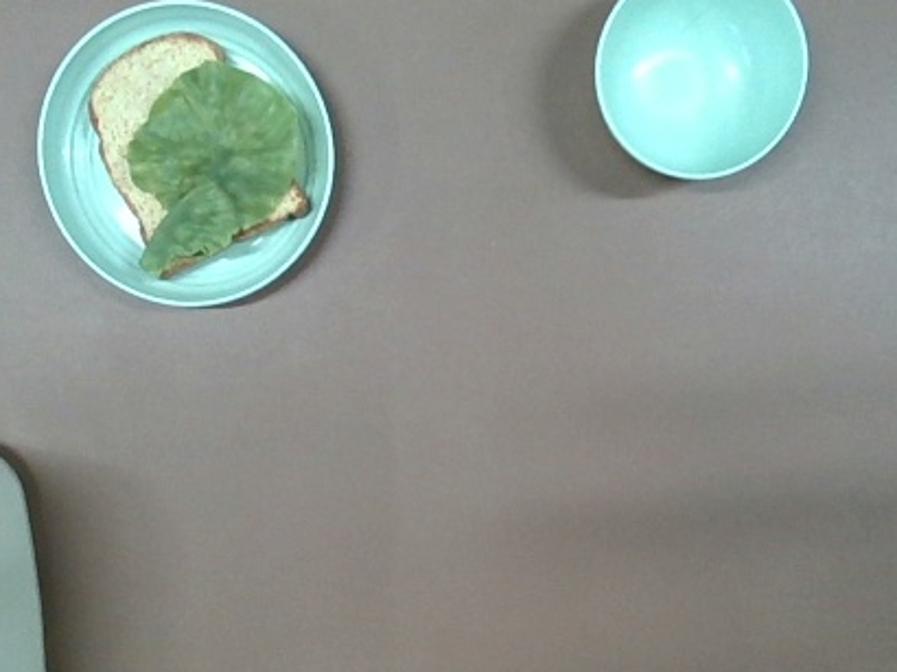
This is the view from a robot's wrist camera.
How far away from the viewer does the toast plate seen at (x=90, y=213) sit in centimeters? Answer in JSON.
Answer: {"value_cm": 58.4}
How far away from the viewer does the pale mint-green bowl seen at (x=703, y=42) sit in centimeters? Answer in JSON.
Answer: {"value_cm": 56.6}
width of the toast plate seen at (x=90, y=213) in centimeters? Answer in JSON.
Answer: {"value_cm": 19.9}
